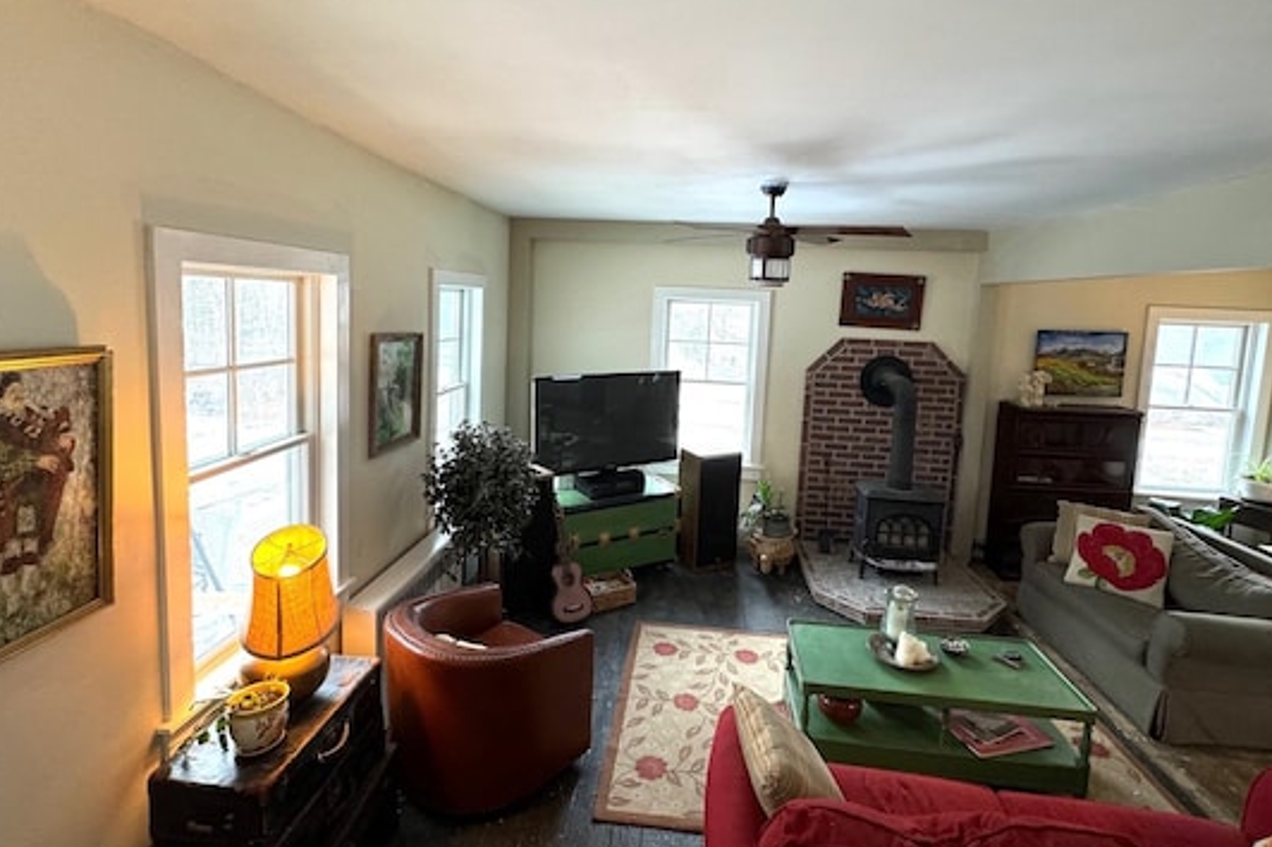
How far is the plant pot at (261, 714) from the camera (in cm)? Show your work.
Edge pixels: (257, 681), (257, 757)
True size ≈ 20.2 cm
Size in pixels = 757 - 681 = 76 px
Focal length ≈ 660 px
Distance from the camera = focal length · true size / size in pixels = 660 · 20.2 / 76 = 175.4 cm
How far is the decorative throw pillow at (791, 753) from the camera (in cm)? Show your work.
Edge pixels: (740, 685), (786, 805)
True size ≈ 32.4 cm
Size in pixels = √((786 - 740)² + (805 - 685)²) = 129 px
Distance from the camera = focal length · true size / size in pixels = 660 · 32.4 / 129 = 165.8 cm
